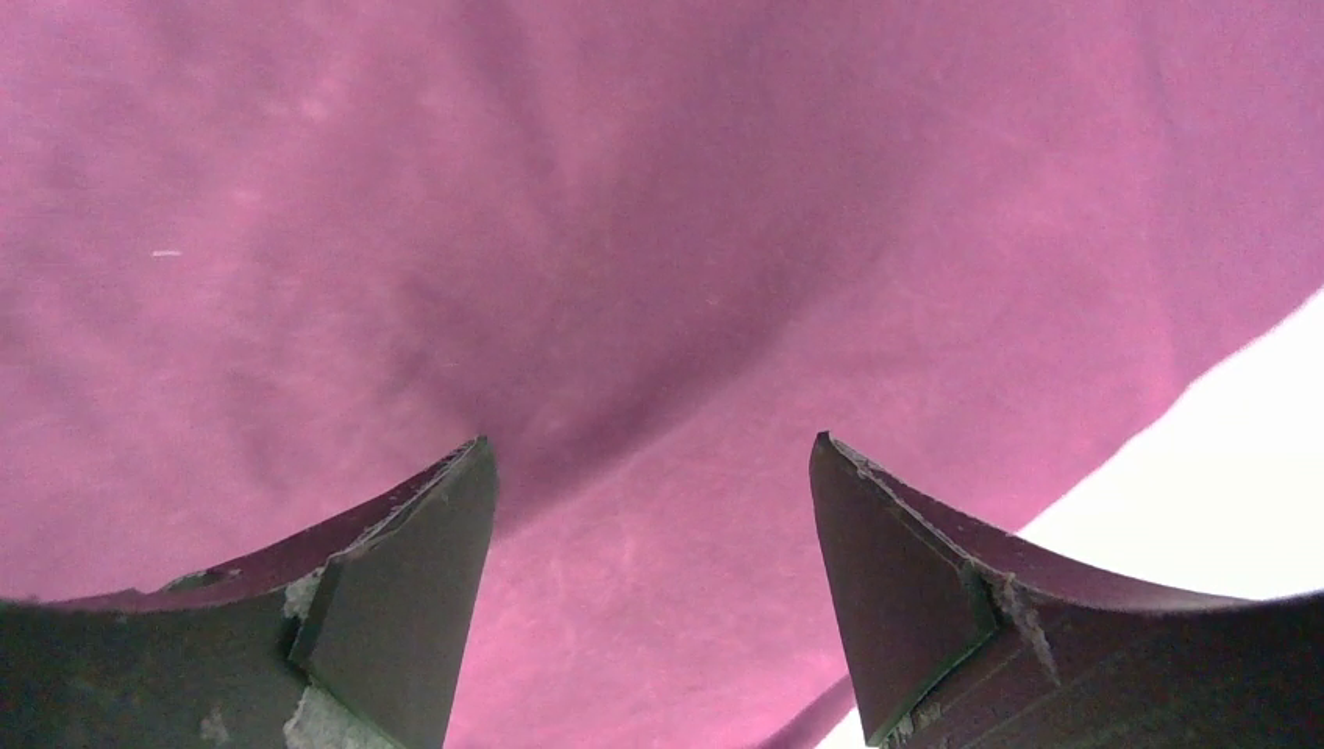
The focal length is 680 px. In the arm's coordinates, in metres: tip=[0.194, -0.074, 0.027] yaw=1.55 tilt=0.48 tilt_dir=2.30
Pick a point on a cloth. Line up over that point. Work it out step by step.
Cloth: at (645, 237)
Going straight down, the gripper lands at: (624, 407)
Gap right in the image ≈ 0.005 m
Gap up in the image ≈ 0.042 m
Image right, in the arm's axes = (cos(yaw), sin(yaw)) = (cos(1.55), sin(1.55)) = (0.021, 1.000)
Image up, in the arm's axes = (-sin(yaw), cos(yaw)) = (-1.000, 0.021)
Move = gap right × image right + gap up × image up = 0.005 × (0.021, 1.000) + 0.042 × (-1.000, 0.021) = (-0.042, 0.006) m
New position = tip + move = (0.194, -0.074) + (-0.042, 0.006) = (0.152, -0.068) m
Length of the move = √((-0.042)² + 0.006²) = 0.042 m
Lined up already (within 0.02 m)? 0.042 ≥ 0.02, so no
